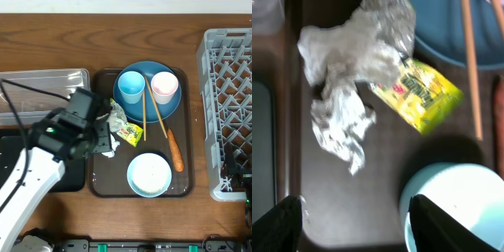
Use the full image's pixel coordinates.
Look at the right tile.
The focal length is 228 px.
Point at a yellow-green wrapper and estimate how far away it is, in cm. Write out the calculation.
Position in the image: (418, 94)
Edge pixels: (397, 113), (435, 70)
Size in the image = √((435 − 397)² + (113 − 70)²) = 57 px
True size ≈ 5.3 cm
Distance = focal length × true size ÷ size in the image = 228 × 5.3 ÷ 57 = 21.2 cm
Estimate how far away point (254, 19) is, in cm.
20.9
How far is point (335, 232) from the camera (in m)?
0.248
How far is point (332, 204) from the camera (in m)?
0.243
